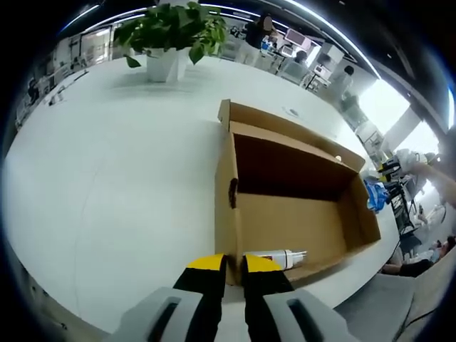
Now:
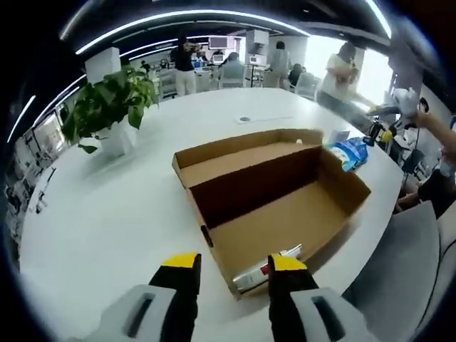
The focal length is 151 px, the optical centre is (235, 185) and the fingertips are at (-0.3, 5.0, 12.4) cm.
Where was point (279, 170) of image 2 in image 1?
[316, 172]
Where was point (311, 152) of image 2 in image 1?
[347, 173]
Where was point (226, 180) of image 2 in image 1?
[269, 150]
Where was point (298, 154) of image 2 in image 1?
[338, 168]
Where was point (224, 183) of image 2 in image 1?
[265, 151]
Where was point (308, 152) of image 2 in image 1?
[345, 172]
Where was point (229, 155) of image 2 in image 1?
[273, 132]
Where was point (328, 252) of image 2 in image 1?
[320, 275]
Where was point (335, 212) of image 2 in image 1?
[340, 240]
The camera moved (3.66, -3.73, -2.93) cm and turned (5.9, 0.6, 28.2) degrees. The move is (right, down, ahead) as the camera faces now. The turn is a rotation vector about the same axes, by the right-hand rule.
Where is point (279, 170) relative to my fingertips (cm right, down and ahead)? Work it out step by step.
In image 1: (316, 172)
Lens distortion: too large to triangulate
Estimated depth ≈ 26.5 cm
Right of the camera ≈ 8.1 cm
Down from the camera ≈ -2.7 cm
From the fingertips = (right, down, depth) - fingertips = (8.1, -2.7, 26.5) - (-0.3, 5.0, 12.4) = (8.4, -7.7, 14.1) cm
Is that point where the fingertips would close? no
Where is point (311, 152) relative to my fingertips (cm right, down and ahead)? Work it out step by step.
In image 1: (347, 173)
Lens distortion: too large to triangulate
Estimated depth ≈ 28.1 cm
Right of the camera ≈ 15.8 cm
Down from the camera ≈ -6.8 cm
From the fingertips = (right, down, depth) - fingertips = (15.8, -6.8, 28.1) - (-0.3, 5.0, 12.4) = (16.1, -11.8, 15.7) cm
Is that point where the fingertips would close? no
